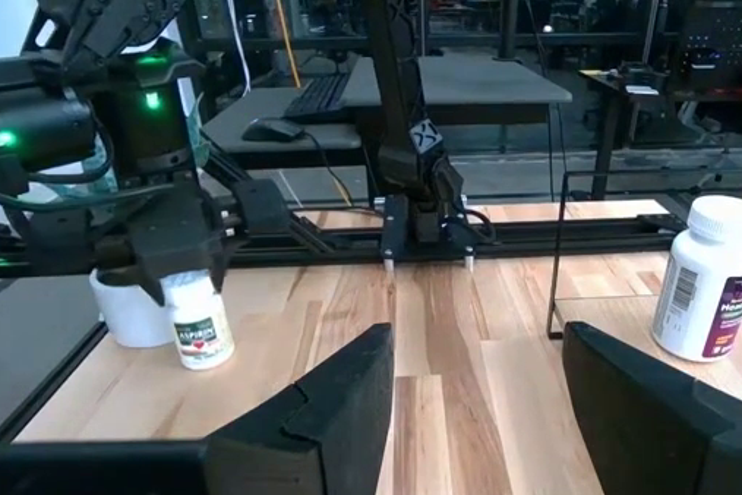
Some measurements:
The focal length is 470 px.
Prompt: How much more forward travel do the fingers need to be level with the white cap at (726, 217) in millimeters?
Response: approximately 247 mm

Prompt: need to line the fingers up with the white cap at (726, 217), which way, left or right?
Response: right

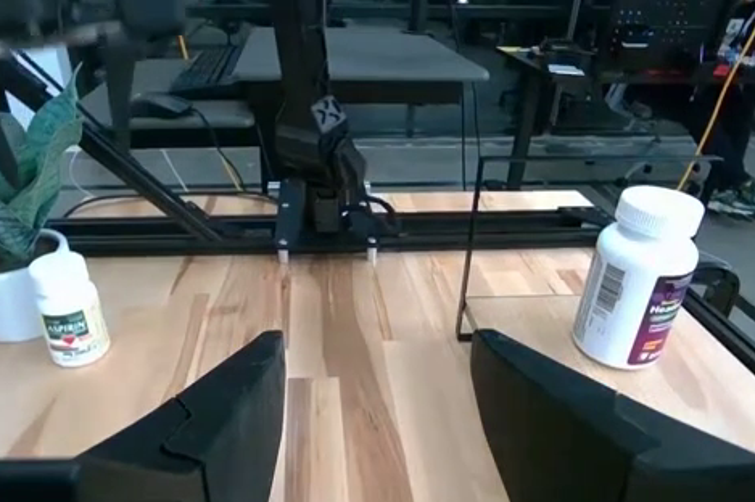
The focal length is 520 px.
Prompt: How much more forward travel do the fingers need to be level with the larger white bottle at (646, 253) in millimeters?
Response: approximately 234 mm

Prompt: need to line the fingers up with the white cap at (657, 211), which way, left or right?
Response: right

